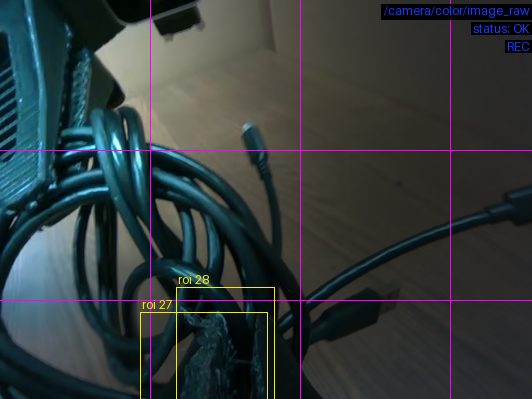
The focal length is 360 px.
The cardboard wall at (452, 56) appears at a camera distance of 53 centimeters.
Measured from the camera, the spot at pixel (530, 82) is 45 centimeters away.
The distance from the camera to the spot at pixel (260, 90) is 80 centimeters.
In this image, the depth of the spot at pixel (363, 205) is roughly 46 centimeters.
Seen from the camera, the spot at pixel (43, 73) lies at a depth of 11 centimeters.
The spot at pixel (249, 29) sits 98 centimeters from the camera.
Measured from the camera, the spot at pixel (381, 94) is 68 centimeters away.
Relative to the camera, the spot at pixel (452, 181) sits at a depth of 47 centimeters.
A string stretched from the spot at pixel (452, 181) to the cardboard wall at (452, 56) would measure 20 centimeters.
